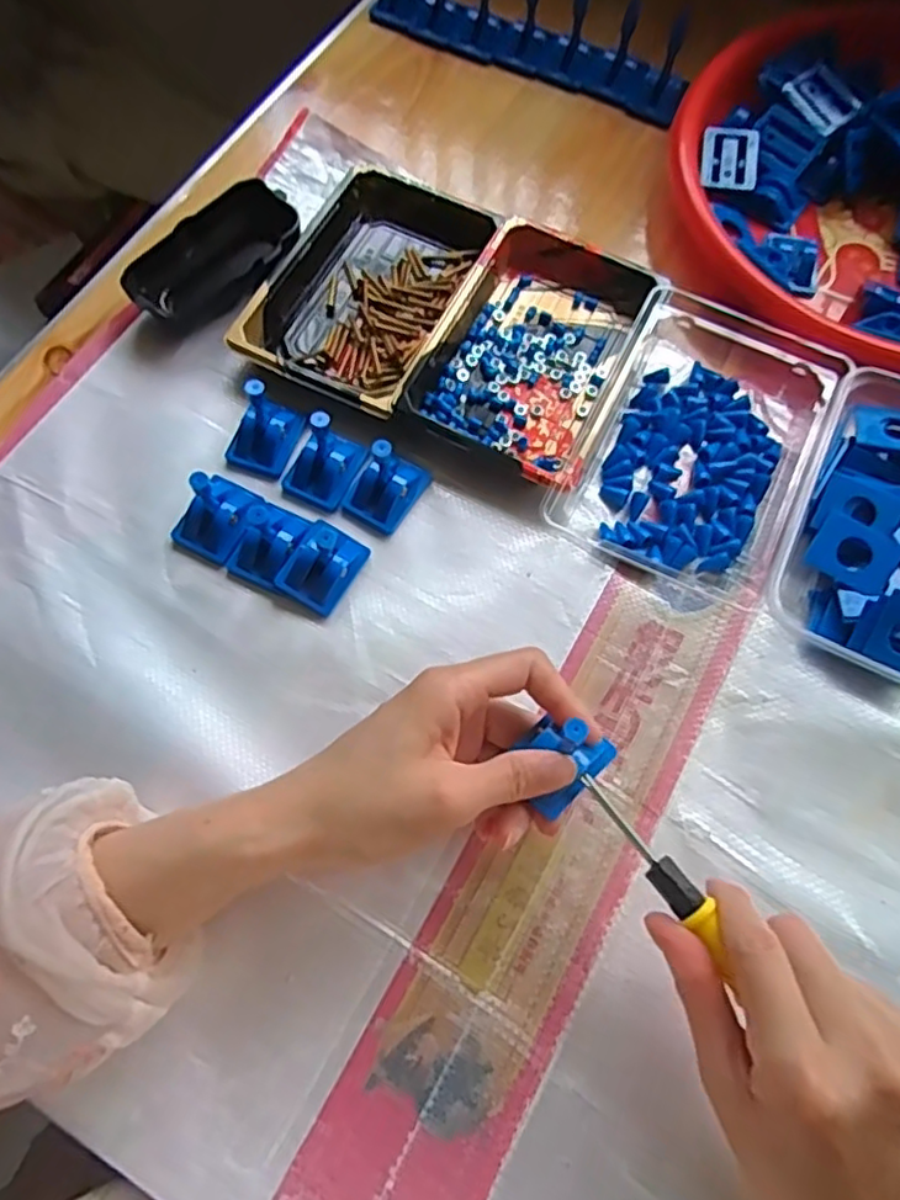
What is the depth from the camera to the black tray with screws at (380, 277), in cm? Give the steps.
Opposite edges: (420, 185), (302, 385)
Real size parallel to the image plane ≈ 14.2 cm
Size in the image = √((420 - 302)² + (385 - 185)²) = 232 px
Focal length ≈ 740 px
Depth = focal length · real size / size in the image = 740 · 14.2 / 232 = 45.3 cm
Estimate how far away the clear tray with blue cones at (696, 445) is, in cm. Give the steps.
Opposite edges: (767, 327), (655, 592)
Real size parallel to the image plane ≈ 16.0 cm
Size in the image = √((767 - 655)² + (592 - 327)²) = 288 px
Depth = focal length · real size / size in the image = 740 · 16.0 / 288 = 41.1 cm
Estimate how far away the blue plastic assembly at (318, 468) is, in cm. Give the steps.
Opposite edges: (329, 414), (292, 498)
Real size parallel to the image plane ≈ 4.9 cm
Size in the image = √((329 - 292)² + (498 - 414)²) = 92 px
Depth = focal length · real size / size in the image = 740 · 4.9 / 92 = 39.4 cm
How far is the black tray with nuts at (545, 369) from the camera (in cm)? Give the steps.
Opposite edges: (581, 245), (482, 451)
Real size parallel to the image plane ≈ 13.3 cm
Size in the image = √((581 - 482)² + (451 - 245)²) = 229 px
Depth = focal length · real size / size in the image = 740 · 13.3 / 229 = 43.0 cm
